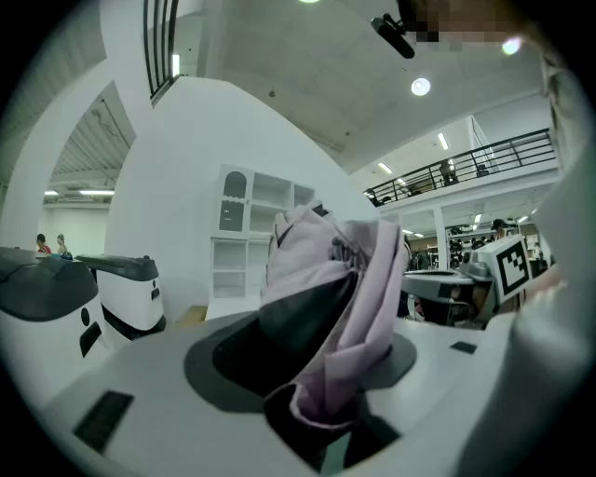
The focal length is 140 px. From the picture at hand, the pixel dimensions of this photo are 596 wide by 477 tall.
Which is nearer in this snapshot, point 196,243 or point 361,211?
point 196,243

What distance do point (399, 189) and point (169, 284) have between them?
211.86 inches

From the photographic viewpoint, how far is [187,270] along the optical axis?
1.016 meters

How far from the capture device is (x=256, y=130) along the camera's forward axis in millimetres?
1454

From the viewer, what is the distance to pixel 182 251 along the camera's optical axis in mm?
1012

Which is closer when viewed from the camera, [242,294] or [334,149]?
[242,294]

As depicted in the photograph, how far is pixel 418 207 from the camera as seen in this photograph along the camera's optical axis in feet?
10.371

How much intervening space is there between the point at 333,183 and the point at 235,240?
1607 millimetres

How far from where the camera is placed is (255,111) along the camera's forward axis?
1480 millimetres

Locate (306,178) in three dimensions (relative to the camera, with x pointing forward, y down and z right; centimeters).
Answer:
(173.1, -77.3, 11.0)

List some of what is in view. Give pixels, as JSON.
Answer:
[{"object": "umbrella", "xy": [346, 279]}]

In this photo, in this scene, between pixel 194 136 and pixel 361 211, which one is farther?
pixel 361 211

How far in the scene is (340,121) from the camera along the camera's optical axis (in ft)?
11.817

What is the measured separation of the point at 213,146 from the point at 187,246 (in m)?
1.052

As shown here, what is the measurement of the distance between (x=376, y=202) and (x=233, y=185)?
421.4 centimetres

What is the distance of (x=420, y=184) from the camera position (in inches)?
126.51

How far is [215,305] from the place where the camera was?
0.872 m

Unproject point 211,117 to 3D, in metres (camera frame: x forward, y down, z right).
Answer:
(1.190, -1.415, -1.015)
